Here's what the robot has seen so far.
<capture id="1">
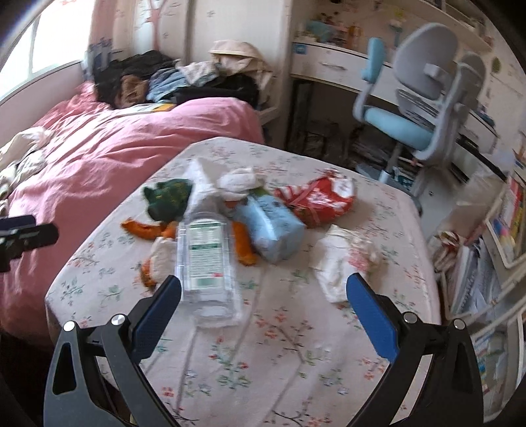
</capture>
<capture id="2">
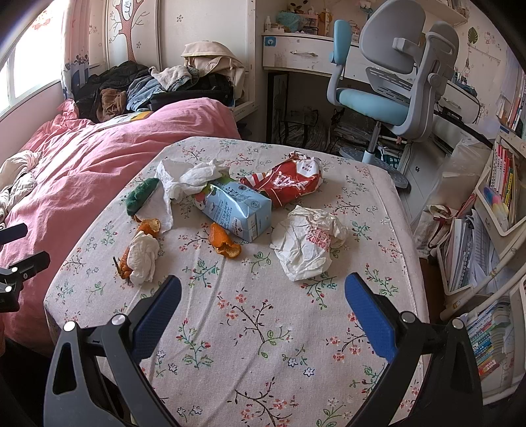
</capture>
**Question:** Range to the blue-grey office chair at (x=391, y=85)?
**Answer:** Approximately 44.7 cm.

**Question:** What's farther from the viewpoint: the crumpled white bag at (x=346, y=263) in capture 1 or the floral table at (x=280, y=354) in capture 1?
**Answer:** the crumpled white bag

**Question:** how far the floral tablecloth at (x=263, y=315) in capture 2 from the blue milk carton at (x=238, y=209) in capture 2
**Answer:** roughly 11.7 cm

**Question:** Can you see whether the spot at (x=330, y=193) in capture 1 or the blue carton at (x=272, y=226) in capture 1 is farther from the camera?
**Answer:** I think the spot at (x=330, y=193) in capture 1.

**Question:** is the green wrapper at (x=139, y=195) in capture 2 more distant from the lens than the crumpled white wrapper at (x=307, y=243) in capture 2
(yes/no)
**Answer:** Yes.

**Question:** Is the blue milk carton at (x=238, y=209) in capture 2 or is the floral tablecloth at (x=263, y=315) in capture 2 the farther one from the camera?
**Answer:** The blue milk carton is the more distant one.

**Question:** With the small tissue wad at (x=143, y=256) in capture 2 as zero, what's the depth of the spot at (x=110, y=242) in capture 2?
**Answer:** It's 3.2 cm farther away.

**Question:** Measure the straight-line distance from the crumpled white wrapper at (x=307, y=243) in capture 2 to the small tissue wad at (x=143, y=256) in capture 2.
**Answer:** About 18.4 cm apart.

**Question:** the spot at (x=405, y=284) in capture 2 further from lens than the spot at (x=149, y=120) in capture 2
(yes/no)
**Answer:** No.

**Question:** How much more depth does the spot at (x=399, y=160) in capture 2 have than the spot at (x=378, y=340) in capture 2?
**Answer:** 94.1 cm, approximately.

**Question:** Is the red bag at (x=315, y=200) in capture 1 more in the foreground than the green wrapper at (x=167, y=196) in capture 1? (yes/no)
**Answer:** No.

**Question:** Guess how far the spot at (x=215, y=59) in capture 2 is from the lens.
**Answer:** The spot at (x=215, y=59) in capture 2 sits about 69.0 cm away.

